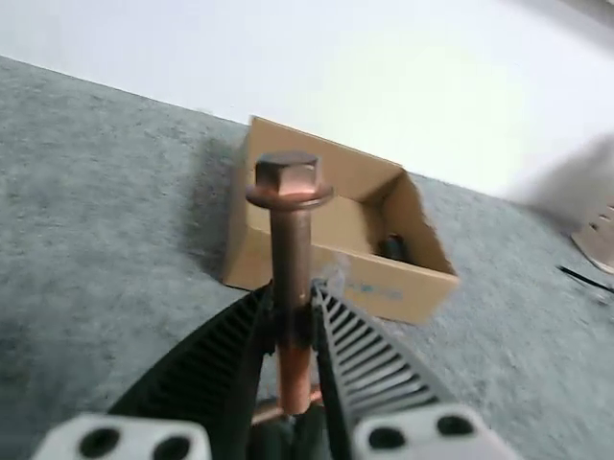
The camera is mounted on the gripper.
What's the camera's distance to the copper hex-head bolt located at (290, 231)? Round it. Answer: 0.11 m.
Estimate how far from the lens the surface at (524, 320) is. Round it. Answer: 0.38 m.
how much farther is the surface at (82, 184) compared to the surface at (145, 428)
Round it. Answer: 0.23 m.
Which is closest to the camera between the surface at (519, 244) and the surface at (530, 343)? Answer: The surface at (530, 343).
